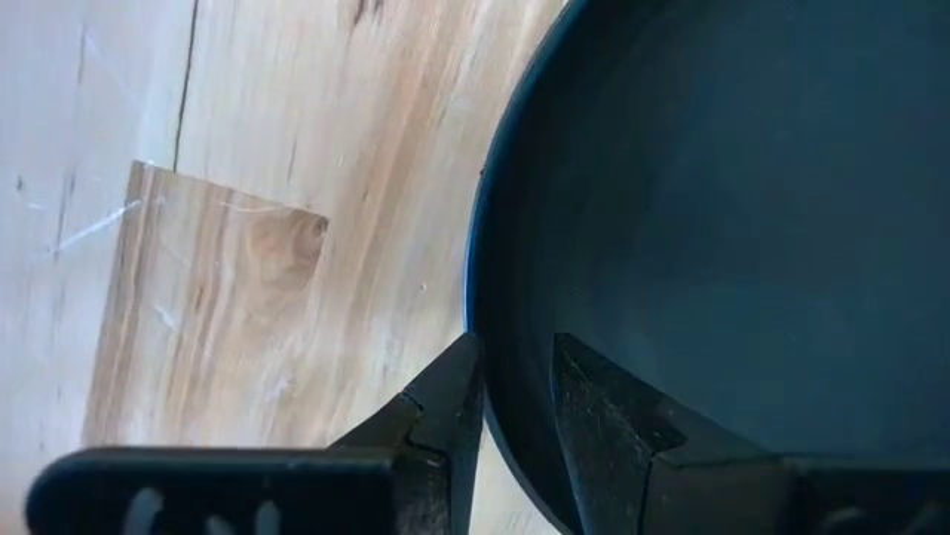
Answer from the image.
the black plate at 710,225 left/right of gripper - right
